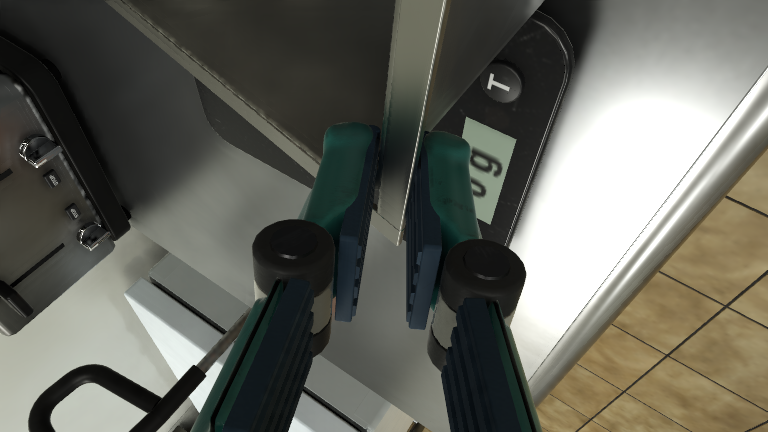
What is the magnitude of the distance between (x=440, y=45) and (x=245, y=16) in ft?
0.359

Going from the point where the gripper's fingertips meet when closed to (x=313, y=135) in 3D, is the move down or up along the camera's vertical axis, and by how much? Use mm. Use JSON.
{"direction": "up", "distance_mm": 20}

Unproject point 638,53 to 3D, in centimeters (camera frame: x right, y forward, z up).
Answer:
(9.1, 20.2, 5.8)

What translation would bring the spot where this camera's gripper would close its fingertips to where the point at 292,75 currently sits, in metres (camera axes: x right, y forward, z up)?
(-0.030, 0.038, 0.039)

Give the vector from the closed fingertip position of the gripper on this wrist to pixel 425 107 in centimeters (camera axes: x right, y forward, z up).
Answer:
(0.6, -2.6, 1.7)

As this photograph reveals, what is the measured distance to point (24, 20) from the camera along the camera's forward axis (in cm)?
48.8

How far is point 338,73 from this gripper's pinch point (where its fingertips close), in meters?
0.058

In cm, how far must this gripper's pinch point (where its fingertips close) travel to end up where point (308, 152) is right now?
3.8

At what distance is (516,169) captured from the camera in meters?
0.249

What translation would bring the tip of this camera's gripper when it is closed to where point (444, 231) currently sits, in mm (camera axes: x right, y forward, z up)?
(10, -23, -7)

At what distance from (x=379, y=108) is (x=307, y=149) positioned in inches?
0.98

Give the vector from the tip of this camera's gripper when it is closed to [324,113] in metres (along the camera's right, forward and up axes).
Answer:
(-0.019, 0.031, 0.027)

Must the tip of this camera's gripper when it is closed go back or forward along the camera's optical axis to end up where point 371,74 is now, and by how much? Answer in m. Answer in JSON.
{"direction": "forward", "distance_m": 0.038}

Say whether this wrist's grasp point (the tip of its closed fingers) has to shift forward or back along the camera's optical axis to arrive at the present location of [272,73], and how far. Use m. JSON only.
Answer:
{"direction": "forward", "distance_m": 0.038}

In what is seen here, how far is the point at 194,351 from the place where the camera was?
1.063 metres

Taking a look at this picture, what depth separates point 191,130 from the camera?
0.447 metres

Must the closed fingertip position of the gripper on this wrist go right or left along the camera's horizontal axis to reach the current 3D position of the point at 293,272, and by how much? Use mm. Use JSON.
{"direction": "left", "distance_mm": 17}

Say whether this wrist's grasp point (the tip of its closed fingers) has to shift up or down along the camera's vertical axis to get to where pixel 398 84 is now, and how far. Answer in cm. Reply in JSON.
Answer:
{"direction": "up", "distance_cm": 2.2}

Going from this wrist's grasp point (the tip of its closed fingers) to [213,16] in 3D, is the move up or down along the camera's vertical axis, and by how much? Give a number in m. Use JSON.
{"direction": "up", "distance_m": 0.061}
